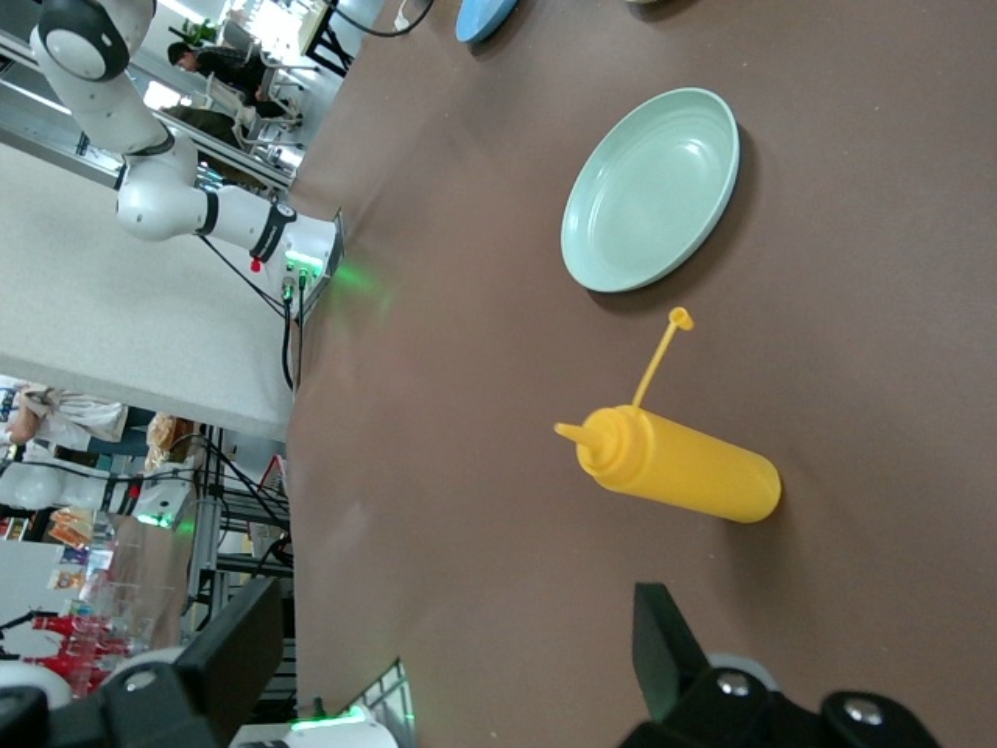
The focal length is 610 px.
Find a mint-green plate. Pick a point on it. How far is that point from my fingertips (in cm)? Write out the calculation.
Where the fingertips would meet: pixel (462, 596), depth ≈ 16.4 cm
Mint-green plate: pixel (651, 187), depth ≈ 56.5 cm
Ahead = object depth - fingertip depth = 56.5 - 16.4 = 40.1 cm
Right of the fingertips ≈ 15.1 cm
Down from the fingertips ≈ -23.8 cm
Straight-line distance = √(ahead² + right² + down²) = √(40.1² + 15.1² + (-23.8)²) = 49.0 cm
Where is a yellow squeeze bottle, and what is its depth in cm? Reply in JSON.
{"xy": [639, 452], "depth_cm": 31.4}
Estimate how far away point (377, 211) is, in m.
1.147
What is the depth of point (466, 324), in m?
0.767
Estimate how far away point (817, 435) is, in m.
0.385
